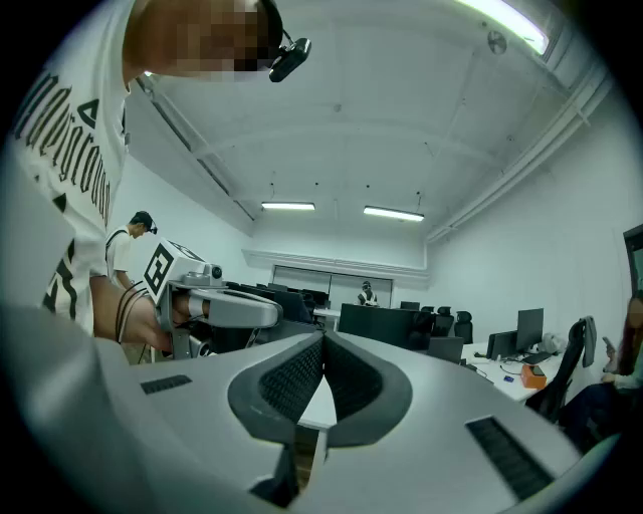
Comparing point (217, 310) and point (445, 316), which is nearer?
point (217, 310)

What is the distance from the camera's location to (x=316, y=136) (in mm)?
1968

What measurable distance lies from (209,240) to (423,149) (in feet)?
14.574

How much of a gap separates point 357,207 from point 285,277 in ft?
9.188

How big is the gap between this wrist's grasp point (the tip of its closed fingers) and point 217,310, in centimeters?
10.2

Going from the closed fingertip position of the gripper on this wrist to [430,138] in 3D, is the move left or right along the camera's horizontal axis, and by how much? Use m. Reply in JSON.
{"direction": "right", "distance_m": 1.482}

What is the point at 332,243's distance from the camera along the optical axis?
4.131 meters

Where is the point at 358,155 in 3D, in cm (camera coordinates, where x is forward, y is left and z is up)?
(221.3, -55.2, 170.2)

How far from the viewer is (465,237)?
2.489m

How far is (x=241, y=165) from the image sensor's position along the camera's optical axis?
8.708 feet

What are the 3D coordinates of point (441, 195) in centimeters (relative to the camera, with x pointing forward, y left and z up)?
(254.8, -239.6, 128.5)

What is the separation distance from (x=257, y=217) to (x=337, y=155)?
3388 mm

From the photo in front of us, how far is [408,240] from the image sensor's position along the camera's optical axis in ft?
12.590

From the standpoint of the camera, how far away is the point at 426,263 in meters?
3.335

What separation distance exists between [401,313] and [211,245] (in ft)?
12.430

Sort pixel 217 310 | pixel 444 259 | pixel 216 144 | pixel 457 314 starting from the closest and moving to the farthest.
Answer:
pixel 217 310 → pixel 457 314 → pixel 216 144 → pixel 444 259

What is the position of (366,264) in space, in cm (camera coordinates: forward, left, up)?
(354.6, -98.5, -16.3)

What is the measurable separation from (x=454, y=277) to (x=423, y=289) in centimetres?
109.1

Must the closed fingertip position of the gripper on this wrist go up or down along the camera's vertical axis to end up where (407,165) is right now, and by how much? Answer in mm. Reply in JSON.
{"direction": "up", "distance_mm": 1630}

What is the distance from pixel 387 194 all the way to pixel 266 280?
3.905 meters

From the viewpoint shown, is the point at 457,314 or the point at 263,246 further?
the point at 263,246

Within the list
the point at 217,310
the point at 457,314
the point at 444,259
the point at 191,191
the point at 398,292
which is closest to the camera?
the point at 217,310

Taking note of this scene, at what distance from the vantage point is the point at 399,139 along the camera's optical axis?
1764 mm

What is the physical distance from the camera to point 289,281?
4.392 meters

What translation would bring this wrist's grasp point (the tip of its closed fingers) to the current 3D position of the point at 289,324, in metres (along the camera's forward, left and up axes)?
(0.961, 0.254, -0.448)

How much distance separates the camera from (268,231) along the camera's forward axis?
4489 millimetres

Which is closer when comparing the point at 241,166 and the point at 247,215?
the point at 241,166
